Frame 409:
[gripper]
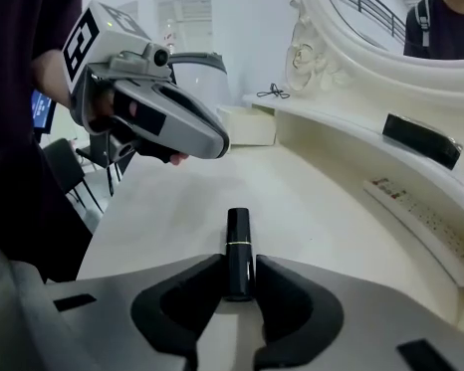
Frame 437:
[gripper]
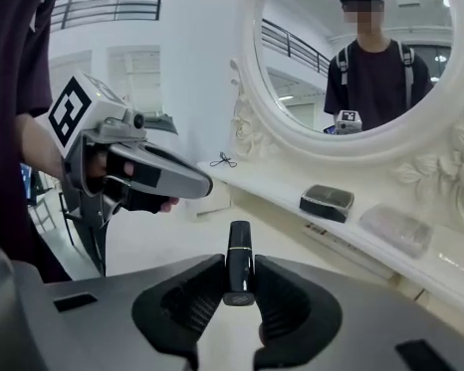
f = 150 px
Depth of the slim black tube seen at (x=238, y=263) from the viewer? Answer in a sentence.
The camera is 109 millimetres from the slim black tube seen at (x=238, y=263).

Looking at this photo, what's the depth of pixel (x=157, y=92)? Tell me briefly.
Around 2574 millimetres.

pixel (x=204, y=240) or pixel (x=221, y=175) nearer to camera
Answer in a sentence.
Pixel (x=204, y=240) is the nearer one.

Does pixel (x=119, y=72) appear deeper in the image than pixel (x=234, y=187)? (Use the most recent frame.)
Yes

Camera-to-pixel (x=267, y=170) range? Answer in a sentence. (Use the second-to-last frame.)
It's about 231 millimetres away.

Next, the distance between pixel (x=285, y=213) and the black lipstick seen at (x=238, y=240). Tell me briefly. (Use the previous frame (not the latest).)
Estimated: 66 millimetres.

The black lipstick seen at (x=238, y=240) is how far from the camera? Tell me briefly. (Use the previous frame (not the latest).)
Around 122 millimetres.

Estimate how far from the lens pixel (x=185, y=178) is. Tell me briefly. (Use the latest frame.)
139 millimetres from the camera.

